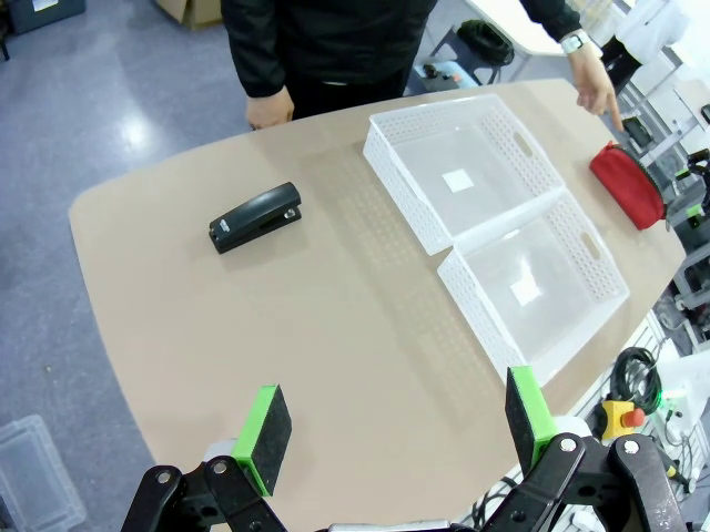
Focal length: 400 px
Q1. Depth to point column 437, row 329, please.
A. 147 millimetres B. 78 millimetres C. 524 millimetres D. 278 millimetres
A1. C.

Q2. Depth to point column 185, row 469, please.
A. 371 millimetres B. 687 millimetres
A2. A.

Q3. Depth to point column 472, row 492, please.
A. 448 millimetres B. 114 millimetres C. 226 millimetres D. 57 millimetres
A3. A.

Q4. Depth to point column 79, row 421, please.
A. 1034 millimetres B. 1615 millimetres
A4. A.

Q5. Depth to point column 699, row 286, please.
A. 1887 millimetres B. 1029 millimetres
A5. A.

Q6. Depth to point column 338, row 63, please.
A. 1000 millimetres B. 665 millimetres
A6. B.

